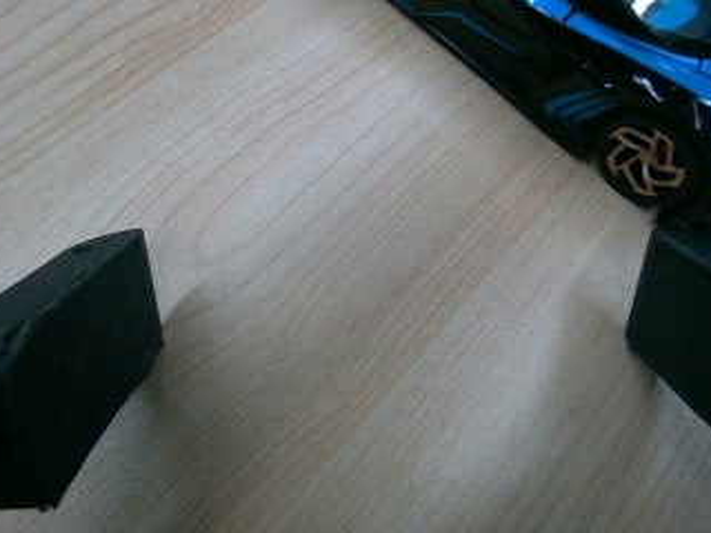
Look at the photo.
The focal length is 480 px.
For this photo, is the spot at pixel x=101, y=445 or the spot at pixel x=109, y=338 closer to the camera?
Options: the spot at pixel x=109, y=338 | the spot at pixel x=101, y=445

the spot at pixel x=109, y=338

Camera-to-spot at pixel x=83, y=216 range in inches? Round it.

4 inches

depth of the spot at pixel x=276, y=265
Options: 8 inches | 4 inches

4 inches

What's the range from the camera to the spot at pixel x=276, y=429?
Options: 7 inches | 13 inches | 24 inches | 4 inches

4 inches

